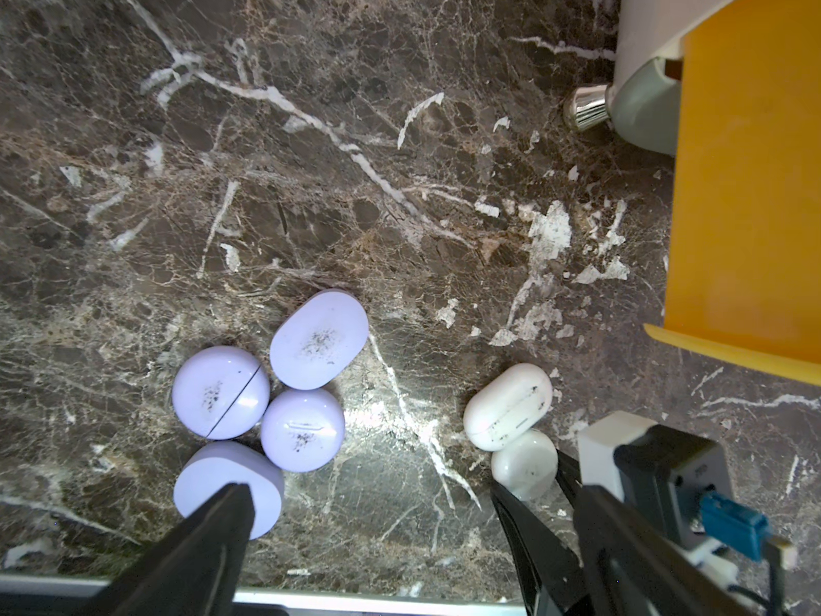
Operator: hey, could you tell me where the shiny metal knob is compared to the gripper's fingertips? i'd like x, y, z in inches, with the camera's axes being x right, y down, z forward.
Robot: (4.2, -6.5, 4.6)
